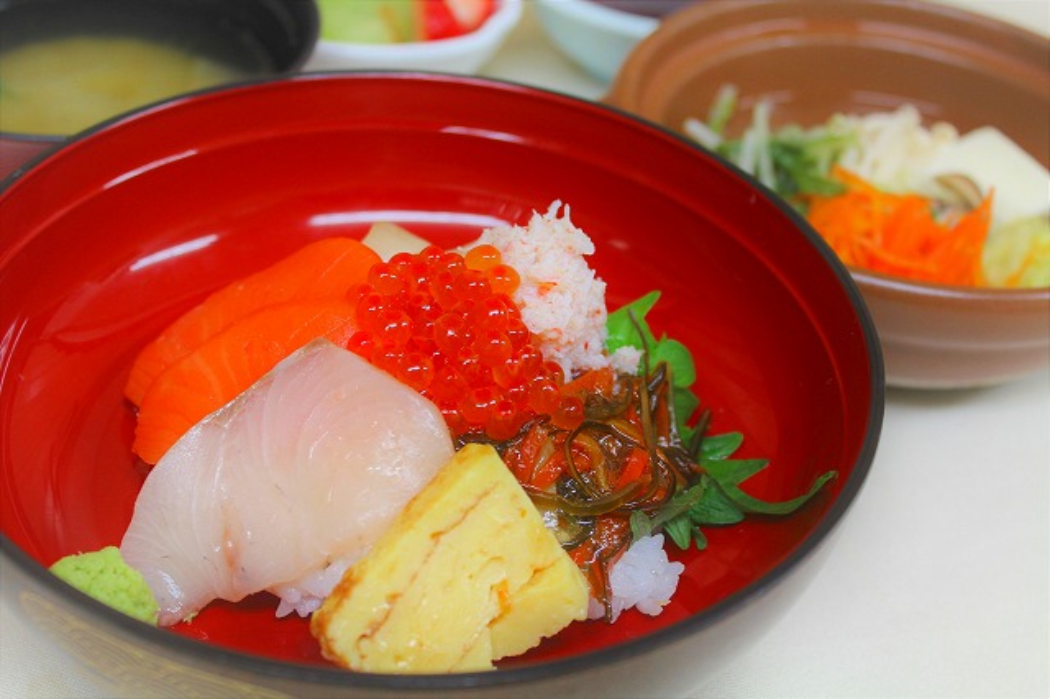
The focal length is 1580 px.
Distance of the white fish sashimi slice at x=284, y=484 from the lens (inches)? 11.4 inches.
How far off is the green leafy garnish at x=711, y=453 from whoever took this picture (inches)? 13.0 inches.
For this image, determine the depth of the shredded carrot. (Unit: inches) 16.1 inches.
